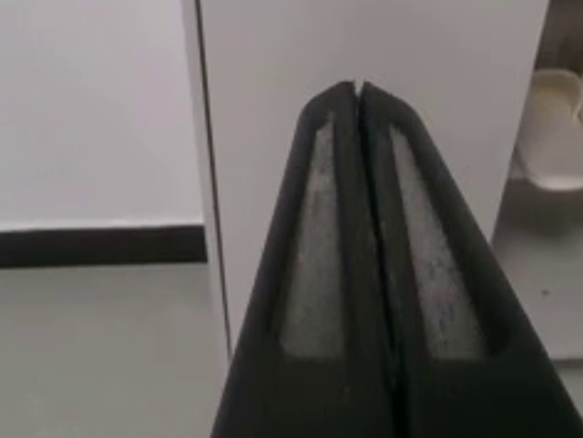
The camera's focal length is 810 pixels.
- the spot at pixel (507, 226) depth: 863 millimeters
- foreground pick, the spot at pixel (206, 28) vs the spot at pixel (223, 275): the spot at pixel (206, 28)
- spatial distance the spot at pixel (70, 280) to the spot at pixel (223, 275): 396 millimeters
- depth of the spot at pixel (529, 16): 477 millimeters
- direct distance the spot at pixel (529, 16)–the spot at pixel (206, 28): 193 millimeters
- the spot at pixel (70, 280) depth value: 964 millimeters
